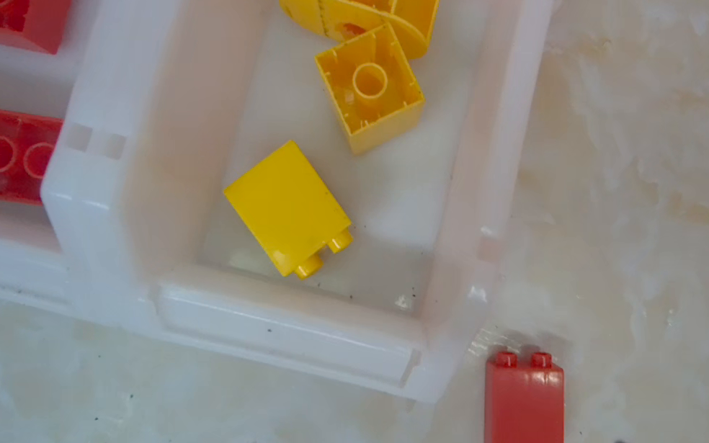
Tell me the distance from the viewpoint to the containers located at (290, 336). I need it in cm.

around 18.1 cm

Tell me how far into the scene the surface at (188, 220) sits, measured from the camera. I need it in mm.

around 197 mm

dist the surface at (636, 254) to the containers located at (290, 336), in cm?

around 16.3 cm

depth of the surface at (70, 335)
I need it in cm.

around 22.7 cm

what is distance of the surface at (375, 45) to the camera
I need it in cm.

around 18.4 cm

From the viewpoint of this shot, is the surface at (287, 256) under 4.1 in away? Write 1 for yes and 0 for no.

0

